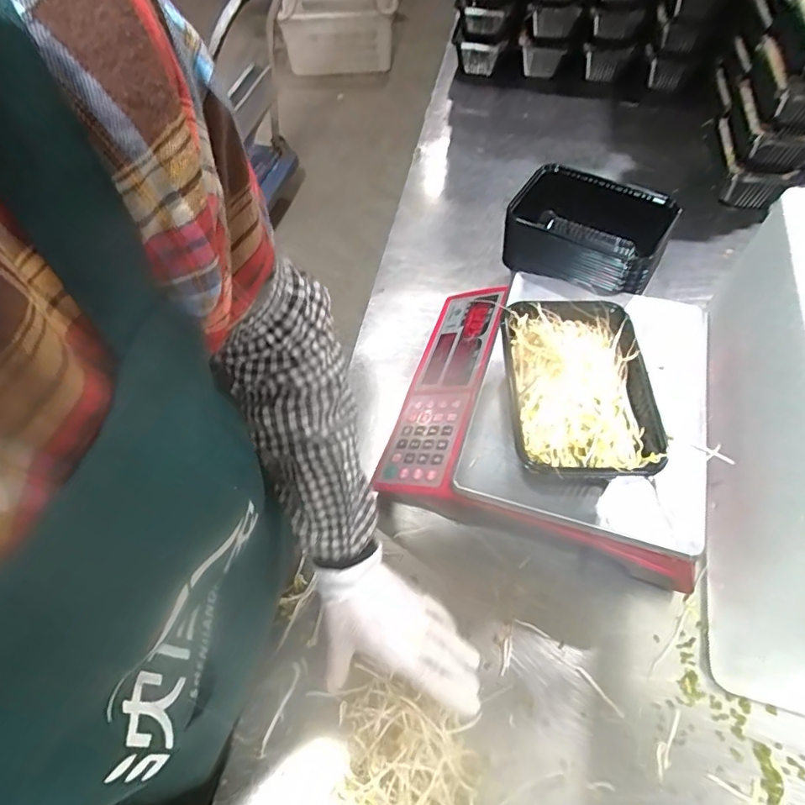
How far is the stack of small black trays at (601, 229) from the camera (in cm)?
63.1
